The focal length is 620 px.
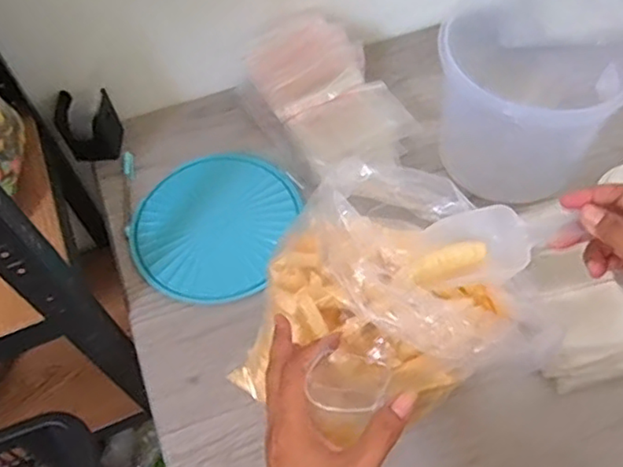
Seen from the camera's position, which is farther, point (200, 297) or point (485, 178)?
point (485, 178)

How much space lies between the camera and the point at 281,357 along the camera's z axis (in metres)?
0.44

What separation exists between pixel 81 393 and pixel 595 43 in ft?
3.10

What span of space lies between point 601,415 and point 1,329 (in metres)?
0.62

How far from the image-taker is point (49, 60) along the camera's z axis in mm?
794

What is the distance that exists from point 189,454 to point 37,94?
48.7 centimetres

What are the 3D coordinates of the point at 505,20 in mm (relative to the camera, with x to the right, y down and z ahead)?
(279, -306, 897)

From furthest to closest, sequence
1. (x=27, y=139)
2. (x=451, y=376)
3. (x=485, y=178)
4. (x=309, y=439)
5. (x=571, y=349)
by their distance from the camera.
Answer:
(x=485, y=178) → (x=27, y=139) → (x=571, y=349) → (x=451, y=376) → (x=309, y=439)

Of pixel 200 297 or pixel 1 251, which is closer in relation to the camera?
pixel 1 251

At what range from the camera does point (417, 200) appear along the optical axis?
51.1cm

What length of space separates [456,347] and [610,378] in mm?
327

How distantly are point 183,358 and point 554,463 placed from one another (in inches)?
16.09

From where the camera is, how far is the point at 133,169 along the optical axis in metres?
0.82

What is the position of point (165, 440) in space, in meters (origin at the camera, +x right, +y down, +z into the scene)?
(-0.152, 0.216, 0.652)

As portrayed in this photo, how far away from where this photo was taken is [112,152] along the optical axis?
0.83 meters

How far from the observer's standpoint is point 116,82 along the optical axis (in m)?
0.83

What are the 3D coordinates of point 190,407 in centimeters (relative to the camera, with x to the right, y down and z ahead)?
(-13.0, 18.7, 67.2)

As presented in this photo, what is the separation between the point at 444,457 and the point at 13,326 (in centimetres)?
45.2

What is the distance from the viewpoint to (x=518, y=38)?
89.4 cm

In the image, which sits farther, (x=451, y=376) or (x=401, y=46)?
(x=401, y=46)

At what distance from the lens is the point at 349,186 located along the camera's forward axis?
0.48 metres

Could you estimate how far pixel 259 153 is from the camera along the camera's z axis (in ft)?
2.74

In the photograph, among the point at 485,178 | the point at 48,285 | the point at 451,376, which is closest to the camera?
the point at 451,376
